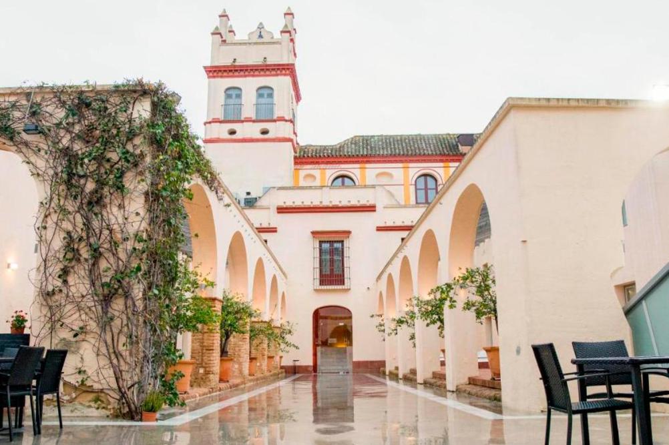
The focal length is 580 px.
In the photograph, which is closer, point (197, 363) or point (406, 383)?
point (197, 363)

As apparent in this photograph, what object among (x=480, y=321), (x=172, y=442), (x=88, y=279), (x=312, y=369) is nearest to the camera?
(x=172, y=442)

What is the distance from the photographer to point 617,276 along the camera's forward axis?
24.8ft

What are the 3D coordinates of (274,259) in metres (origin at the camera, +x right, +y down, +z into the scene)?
(-2.07, 1.28, 20.28)

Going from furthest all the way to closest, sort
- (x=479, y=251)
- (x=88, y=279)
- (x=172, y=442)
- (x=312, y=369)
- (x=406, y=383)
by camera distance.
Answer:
(x=312, y=369) > (x=479, y=251) > (x=406, y=383) > (x=88, y=279) > (x=172, y=442)

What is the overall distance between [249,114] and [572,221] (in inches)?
863

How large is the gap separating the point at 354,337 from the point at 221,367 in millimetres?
11484

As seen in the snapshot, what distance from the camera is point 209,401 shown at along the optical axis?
9211mm

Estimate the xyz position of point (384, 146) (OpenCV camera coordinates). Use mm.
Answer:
(2503, -3779, 29000)

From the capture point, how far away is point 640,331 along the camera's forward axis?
6566 millimetres

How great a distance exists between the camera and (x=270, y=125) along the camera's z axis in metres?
27.1

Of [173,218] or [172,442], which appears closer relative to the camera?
[172,442]

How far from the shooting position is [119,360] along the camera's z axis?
682 cm

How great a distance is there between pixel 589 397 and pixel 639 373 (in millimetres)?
1256

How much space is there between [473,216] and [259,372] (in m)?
9.33

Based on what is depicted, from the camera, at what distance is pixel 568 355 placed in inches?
267

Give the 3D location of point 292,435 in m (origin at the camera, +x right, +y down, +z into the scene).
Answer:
(-0.40, 2.01, 5.50)

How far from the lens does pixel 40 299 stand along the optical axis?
707 cm

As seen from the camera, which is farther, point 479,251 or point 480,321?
point 479,251

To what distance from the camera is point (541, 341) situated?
22.4 feet

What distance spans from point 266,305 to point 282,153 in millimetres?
10660

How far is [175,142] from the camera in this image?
7574 millimetres

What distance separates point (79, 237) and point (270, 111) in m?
20.9
